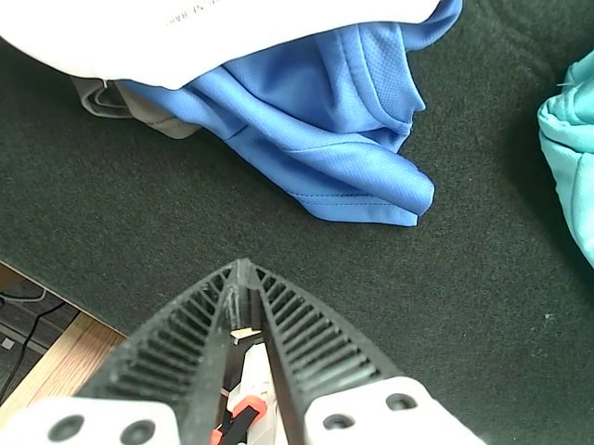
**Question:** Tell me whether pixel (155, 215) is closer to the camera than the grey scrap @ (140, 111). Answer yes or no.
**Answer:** No.

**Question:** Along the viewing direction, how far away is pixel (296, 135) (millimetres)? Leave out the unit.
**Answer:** 219

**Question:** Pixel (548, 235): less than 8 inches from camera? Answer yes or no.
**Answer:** No.

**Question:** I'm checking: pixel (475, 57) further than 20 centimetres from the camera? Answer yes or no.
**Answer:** Yes.

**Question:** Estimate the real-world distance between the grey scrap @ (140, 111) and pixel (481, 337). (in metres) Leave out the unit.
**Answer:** 0.276

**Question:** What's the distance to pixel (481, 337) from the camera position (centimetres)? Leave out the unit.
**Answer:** 30.8

